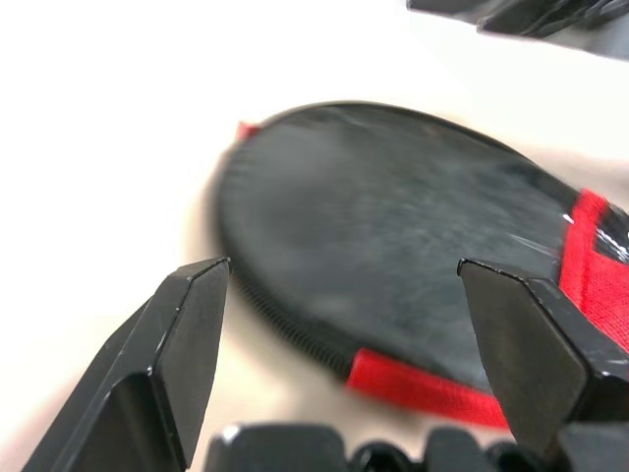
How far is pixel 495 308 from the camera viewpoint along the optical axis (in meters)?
0.09

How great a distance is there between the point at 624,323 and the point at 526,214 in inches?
2.67

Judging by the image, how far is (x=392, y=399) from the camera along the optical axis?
12.6cm

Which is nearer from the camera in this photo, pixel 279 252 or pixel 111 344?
pixel 111 344

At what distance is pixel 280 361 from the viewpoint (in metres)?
0.13

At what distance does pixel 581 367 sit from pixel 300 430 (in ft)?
0.15

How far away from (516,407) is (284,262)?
3.66 inches

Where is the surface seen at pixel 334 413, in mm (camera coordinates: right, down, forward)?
(6, 55, 122)

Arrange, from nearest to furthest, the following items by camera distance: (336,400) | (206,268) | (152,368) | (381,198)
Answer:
(152,368) < (206,268) < (336,400) < (381,198)

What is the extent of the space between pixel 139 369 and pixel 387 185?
0.17 m

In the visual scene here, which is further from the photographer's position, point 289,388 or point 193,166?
point 193,166

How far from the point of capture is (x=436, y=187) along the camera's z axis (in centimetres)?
21.1

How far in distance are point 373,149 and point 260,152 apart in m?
0.07

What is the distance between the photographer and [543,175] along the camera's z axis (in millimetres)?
234

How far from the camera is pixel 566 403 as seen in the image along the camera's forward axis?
6.3cm

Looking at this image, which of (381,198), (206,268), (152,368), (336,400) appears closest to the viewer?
(152,368)

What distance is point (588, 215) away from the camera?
21.7 centimetres

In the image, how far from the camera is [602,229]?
0.681ft

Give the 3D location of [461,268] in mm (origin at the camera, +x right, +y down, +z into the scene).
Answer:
(40, 8, 104)

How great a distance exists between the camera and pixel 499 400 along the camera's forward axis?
0.265 feet

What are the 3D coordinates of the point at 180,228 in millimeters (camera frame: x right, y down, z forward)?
(-59, -4, 170)

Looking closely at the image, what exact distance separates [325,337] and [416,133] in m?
0.17
